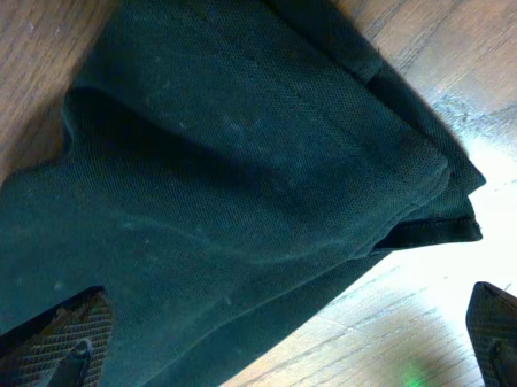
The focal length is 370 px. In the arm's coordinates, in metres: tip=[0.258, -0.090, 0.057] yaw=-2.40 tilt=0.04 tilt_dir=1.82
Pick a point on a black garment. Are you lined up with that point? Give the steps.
Black garment: at (262, 164)
Where the gripper would land: (289, 211)
Offset right in the picture ≈ -0.011 m
Offset up in the picture ≈ 0.015 m
Picture right, in the arm's axes = (cos(yaw), sin(yaw)) = (cos(-2.40), sin(-2.40)) = (-0.737, -0.675)
Picture up, in the arm's axes = (-sin(yaw), cos(yaw)) = (0.675, -0.737)
Move = offset right * picture right + offset up * picture up = -0.011 * (-0.737, -0.675) + 0.015 * (0.675, -0.737) = (0.018, -0.004) m
New position = tip + move = (0.258, -0.090) + (0.018, -0.004) = (0.276, -0.094) m
Length of the move = sqrt(0.018^2 + (-0.004)^2) = 0.018 m
Lined up (within 0.02 m)? 0.018 < 0.02, so yes
